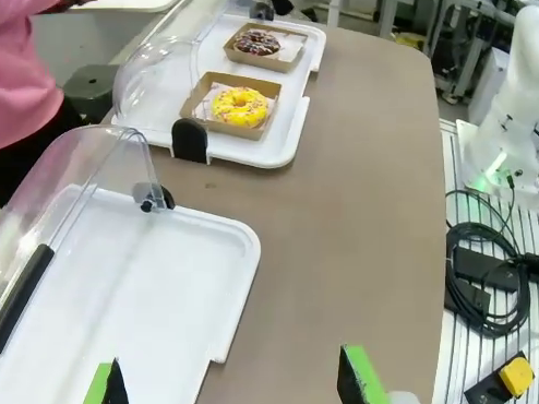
The true width of the yellow donut is 9 cm.
The z-distance from the camera to the cardboard box at [235, 56] is 72 cm.
The yellow donut is at a depth of 63 cm.
